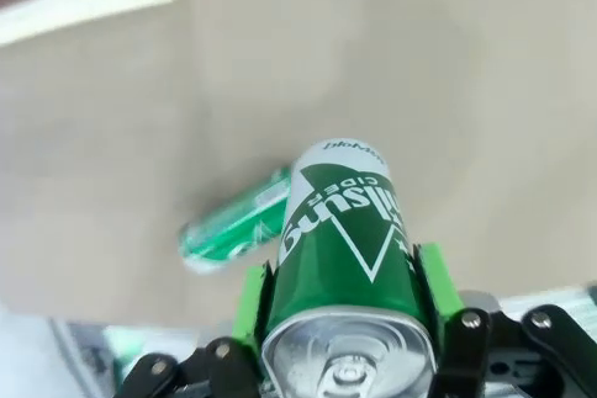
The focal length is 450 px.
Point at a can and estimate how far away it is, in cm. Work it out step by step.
Pixel: (249, 221)
Edges: (228, 202), (255, 246)
Size in the image = √((255 - 228)² + (246 - 202)²) = 52 px
True size ≈ 4.6 cm
Depth = focal length · true size / size in the image = 450 · 4.6 / 52 = 39.8 cm
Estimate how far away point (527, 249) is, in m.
0.443
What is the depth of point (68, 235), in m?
0.404
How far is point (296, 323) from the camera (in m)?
0.107
